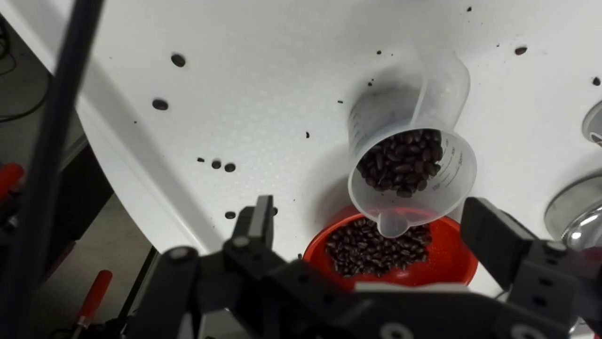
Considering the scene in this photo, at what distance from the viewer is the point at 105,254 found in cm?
149.0

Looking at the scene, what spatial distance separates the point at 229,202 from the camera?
35.1 centimetres

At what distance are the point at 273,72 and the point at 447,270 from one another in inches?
10.23

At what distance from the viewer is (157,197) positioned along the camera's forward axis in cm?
32.8

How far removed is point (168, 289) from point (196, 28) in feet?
0.712

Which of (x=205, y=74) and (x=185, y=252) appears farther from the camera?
(x=205, y=74)

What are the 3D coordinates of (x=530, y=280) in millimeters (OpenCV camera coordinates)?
(62, 30, 93)

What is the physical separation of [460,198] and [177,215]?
0.252m

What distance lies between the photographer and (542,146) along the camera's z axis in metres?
0.309

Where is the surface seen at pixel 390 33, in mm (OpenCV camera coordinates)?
(67, -102, 257)

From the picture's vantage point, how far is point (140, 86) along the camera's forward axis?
11.09 inches

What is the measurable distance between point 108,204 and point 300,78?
1309 millimetres

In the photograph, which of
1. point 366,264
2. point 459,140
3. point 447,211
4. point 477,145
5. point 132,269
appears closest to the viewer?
point 459,140

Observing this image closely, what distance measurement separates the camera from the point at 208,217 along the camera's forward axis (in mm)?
362

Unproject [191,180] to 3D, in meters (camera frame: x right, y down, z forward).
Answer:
(-0.105, 0.010, 0.335)

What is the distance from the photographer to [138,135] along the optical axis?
30.6 cm

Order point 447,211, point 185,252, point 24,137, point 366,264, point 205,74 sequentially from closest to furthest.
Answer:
1. point 185,252
2. point 447,211
3. point 205,74
4. point 366,264
5. point 24,137

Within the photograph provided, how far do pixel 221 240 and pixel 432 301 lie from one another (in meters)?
0.316

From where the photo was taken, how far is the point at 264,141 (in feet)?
1.017

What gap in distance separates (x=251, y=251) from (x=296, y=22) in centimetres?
19.6

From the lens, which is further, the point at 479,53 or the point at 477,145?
the point at 477,145

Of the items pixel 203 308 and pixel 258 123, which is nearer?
pixel 203 308

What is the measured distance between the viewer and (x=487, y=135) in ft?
0.995
